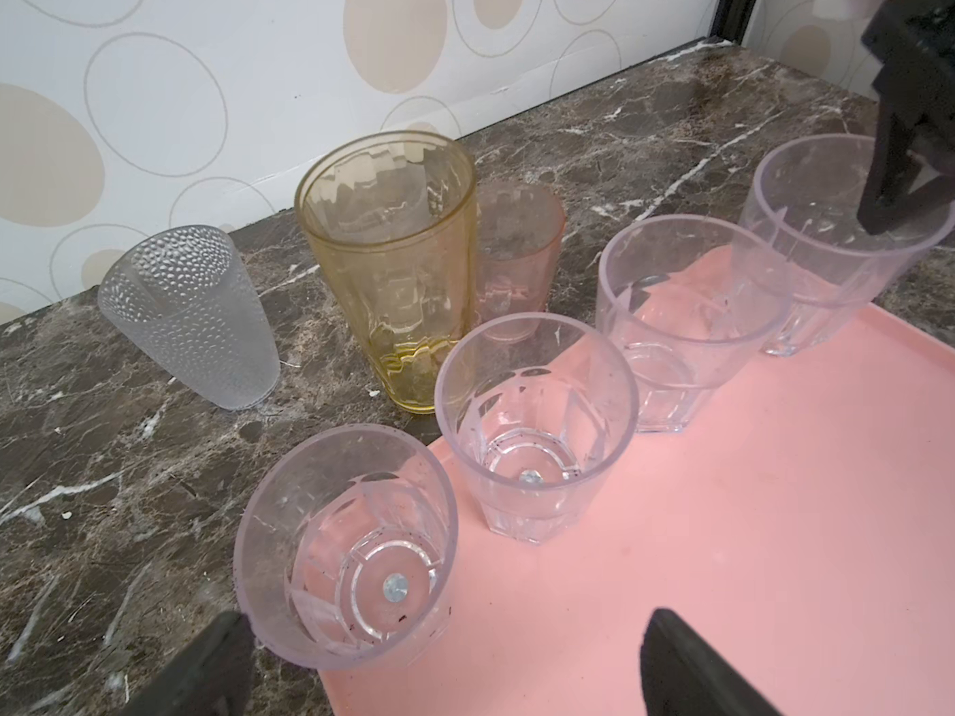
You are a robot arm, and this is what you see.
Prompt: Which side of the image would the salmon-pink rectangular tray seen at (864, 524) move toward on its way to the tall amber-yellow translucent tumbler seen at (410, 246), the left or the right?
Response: Left.

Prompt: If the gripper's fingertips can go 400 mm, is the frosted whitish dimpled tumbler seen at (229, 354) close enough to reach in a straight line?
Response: Yes.

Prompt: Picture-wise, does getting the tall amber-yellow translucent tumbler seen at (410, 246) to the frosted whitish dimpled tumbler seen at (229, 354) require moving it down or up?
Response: Down.

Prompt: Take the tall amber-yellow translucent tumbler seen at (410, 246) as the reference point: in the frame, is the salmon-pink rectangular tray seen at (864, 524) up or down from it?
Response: Down.

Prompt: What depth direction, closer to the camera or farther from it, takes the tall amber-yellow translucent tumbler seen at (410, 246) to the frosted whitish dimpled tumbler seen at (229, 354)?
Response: Farther.

